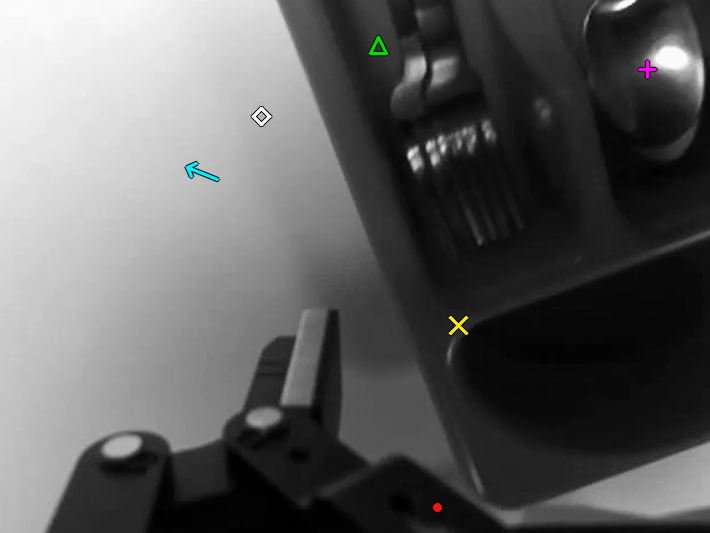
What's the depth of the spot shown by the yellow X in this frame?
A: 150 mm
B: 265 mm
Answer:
B
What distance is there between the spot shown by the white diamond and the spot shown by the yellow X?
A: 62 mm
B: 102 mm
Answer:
B
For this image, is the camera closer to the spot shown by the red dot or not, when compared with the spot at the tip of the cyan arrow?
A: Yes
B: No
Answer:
A
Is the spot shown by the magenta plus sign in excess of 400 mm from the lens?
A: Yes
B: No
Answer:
B
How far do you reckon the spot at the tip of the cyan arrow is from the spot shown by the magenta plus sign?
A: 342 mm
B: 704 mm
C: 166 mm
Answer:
C
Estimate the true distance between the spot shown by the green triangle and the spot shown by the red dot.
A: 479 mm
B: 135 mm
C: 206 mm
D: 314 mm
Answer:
C
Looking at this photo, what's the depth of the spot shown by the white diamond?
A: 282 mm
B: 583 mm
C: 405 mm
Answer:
A
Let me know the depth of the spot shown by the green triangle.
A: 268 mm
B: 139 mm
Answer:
A
